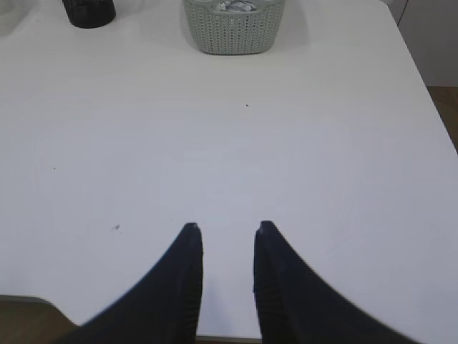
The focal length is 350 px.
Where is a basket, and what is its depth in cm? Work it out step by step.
Position in the image: (220, 32)
Opposite edges: (189, 27), (278, 27)
Size in the image = 278 - 189 = 89 px
Physical size ≈ 13.1 cm
Depth = focal length · physical size / size in the image = 350 · 13.1 / 89 = 51.5 cm
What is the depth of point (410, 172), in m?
0.410
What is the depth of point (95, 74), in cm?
52.2
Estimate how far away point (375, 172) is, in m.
0.410
